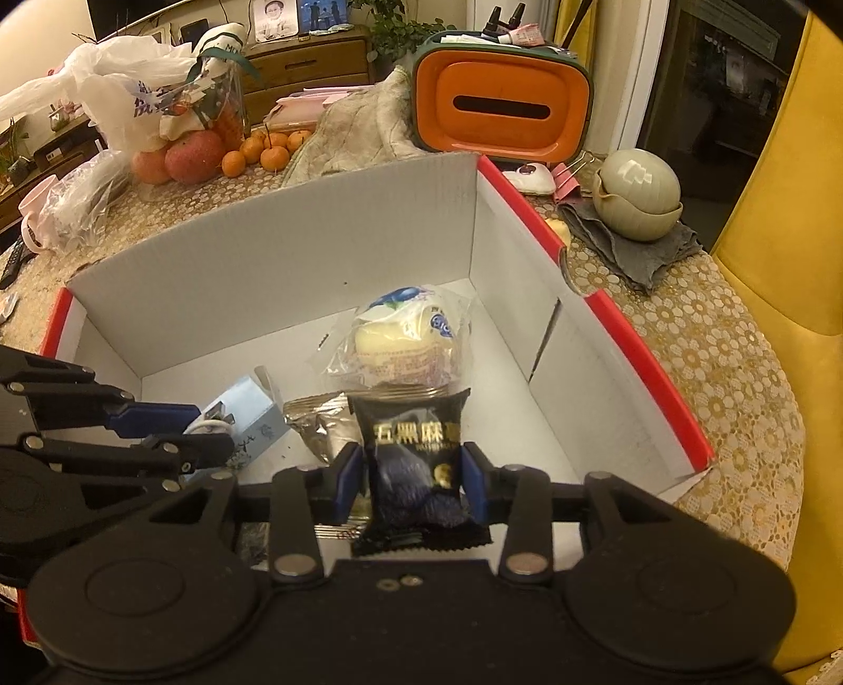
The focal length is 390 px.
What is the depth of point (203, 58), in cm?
33.9
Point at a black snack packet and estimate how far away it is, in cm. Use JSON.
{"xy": [411, 436], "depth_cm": 13.0}
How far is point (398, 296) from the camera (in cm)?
22.1
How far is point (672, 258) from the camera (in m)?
0.310
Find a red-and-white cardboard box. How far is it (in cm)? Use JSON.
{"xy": [247, 284], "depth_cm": 23.4}
